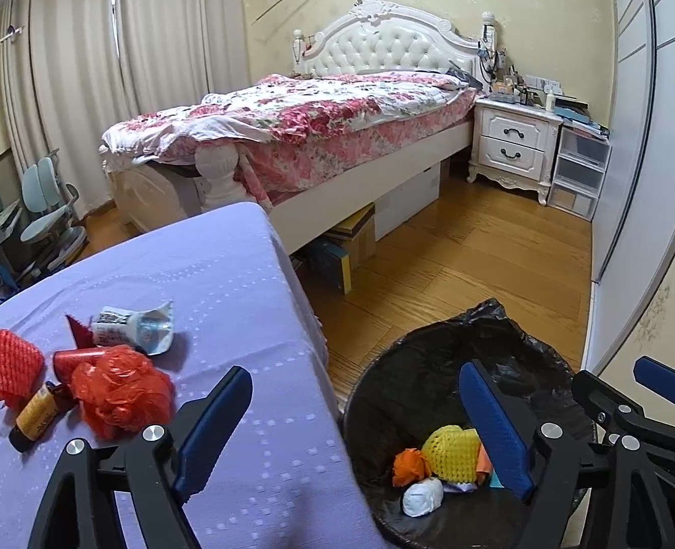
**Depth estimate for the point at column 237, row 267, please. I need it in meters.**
about 0.259 m

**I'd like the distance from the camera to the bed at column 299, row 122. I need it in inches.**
about 27.6 in

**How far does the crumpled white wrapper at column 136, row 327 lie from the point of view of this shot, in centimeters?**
about 18.2 cm

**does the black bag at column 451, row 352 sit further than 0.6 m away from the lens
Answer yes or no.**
no

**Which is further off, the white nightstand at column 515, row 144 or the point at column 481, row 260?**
the white nightstand at column 515, row 144

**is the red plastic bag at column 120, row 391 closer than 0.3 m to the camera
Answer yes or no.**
yes

